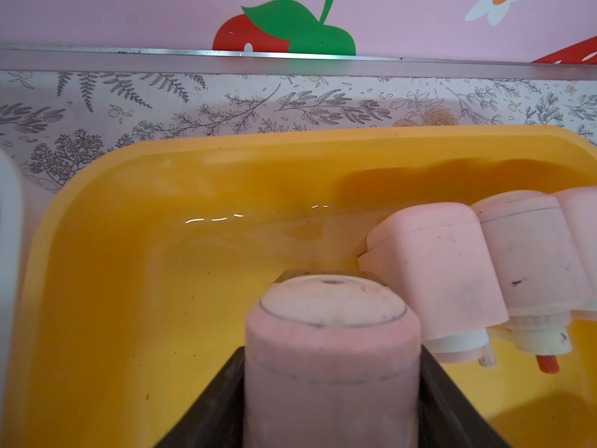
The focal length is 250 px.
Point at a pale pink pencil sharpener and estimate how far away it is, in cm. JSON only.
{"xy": [333, 344], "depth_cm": 6.3}
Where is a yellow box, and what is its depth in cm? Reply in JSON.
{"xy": [176, 227], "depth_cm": 18.7}
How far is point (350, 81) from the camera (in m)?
0.26
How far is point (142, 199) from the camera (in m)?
0.15
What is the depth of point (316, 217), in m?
0.21
